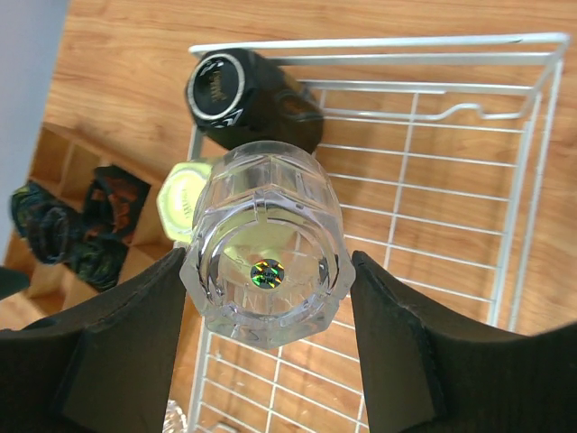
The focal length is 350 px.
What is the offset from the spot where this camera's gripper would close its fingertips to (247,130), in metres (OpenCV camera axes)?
(-0.021, -0.080, 0.104)

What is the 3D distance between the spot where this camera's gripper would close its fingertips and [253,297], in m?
0.02

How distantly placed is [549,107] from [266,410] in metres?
0.38

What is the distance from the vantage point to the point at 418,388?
7.2cm

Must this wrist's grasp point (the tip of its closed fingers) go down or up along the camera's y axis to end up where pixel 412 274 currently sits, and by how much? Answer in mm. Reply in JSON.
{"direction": "down", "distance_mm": 37}

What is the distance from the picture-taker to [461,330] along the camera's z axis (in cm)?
6.8

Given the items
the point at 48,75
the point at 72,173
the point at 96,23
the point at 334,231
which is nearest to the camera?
the point at 334,231

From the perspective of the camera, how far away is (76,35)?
0.57 meters

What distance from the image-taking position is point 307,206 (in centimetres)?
12.5

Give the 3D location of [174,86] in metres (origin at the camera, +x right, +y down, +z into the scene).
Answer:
(-0.151, -0.174, 0.473)

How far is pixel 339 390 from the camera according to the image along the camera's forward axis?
1.172 ft

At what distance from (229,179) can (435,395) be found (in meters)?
0.10

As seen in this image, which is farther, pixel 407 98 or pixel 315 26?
pixel 315 26

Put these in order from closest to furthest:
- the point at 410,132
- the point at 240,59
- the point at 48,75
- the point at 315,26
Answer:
the point at 240,59, the point at 410,132, the point at 315,26, the point at 48,75

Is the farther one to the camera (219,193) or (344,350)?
(344,350)

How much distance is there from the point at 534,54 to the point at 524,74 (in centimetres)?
11.3

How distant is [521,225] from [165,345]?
11.86 inches

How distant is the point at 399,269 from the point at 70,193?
0.47 meters

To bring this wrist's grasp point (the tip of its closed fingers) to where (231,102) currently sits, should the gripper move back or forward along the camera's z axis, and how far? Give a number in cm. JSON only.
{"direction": "forward", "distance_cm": 8.9}

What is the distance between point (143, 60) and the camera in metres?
0.50

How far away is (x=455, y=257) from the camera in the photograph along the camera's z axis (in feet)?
1.03

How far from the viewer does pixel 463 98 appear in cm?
31.7

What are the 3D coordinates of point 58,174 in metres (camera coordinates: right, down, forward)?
(-0.365, -0.064, 0.557)

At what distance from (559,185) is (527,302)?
0.10m

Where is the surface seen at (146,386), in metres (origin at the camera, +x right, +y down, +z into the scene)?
(-0.039, 0.048, 0.098)

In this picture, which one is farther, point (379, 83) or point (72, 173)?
point (72, 173)

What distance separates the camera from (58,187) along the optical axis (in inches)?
21.13
